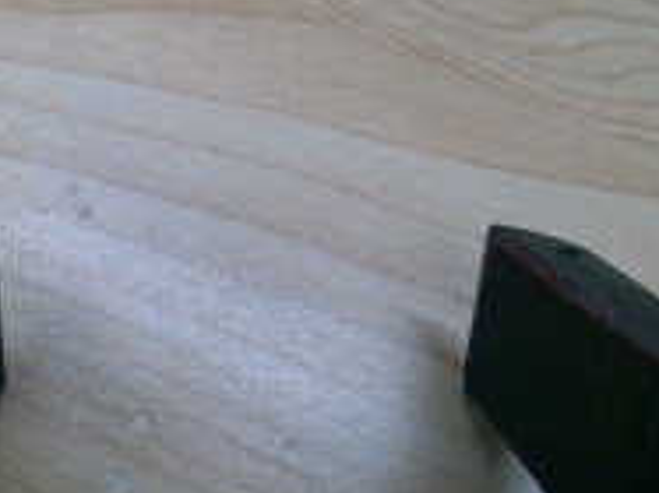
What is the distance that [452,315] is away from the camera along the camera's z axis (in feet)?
0.40

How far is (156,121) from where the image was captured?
0.13 m

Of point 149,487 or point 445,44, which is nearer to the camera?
point 149,487

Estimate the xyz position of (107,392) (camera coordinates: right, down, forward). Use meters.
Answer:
(-0.031, 0.021, 0.105)

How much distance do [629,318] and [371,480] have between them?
4.4 cm

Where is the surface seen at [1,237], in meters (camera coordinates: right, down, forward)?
(-0.051, -0.001, 0.113)

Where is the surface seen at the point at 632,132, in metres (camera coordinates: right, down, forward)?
(0.050, -0.020, 0.144)

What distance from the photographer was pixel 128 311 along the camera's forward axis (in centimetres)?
11.1

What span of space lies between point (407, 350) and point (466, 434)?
1.4 cm

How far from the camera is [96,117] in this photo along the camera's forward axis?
0.417ft

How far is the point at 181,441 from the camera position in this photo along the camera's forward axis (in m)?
0.10

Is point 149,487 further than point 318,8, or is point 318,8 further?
point 318,8

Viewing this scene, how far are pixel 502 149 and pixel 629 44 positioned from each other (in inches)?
1.45

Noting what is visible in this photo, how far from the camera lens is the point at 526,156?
0.14 metres

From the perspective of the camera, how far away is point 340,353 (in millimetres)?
114

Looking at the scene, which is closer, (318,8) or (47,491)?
(47,491)

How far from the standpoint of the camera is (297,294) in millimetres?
118

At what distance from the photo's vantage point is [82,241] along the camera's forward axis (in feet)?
0.38

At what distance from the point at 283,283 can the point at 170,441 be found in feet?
0.10

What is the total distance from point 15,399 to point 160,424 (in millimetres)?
21
